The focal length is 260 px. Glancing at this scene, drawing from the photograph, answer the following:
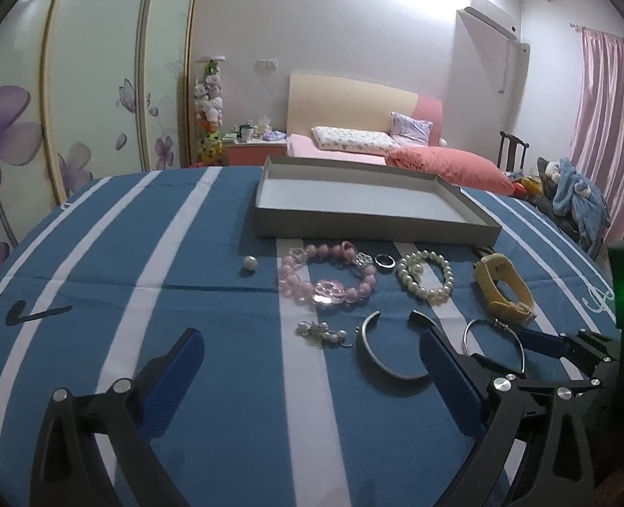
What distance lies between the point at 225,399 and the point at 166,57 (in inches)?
80.12

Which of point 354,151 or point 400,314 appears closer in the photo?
point 400,314

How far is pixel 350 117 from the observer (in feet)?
6.74

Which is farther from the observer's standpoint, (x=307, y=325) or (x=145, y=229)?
(x=145, y=229)

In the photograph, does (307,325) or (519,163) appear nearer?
(307,325)

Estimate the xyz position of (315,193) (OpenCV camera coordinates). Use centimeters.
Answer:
(0.5, -9.0, 38.4)

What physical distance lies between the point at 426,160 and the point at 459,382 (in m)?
1.35

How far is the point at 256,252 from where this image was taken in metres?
0.25

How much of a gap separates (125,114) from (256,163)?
1.11 meters

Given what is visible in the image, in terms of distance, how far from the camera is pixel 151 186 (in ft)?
1.25

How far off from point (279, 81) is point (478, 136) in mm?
2205

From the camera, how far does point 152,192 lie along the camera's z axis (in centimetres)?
36.0

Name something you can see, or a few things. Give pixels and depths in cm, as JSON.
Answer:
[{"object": "loose pearl", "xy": [250, 263], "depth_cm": 22.7}, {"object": "cuff", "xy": [382, 364], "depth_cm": 15.4}, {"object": "empty grey tray", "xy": [373, 226], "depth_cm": 27.5}]

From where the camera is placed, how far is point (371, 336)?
183 millimetres

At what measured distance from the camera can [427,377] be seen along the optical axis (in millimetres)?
154

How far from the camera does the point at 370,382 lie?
0.15 meters

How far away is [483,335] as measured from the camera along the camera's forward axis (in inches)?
7.30

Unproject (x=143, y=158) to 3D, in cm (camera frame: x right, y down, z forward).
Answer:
(-100.9, -57.6, 125.3)
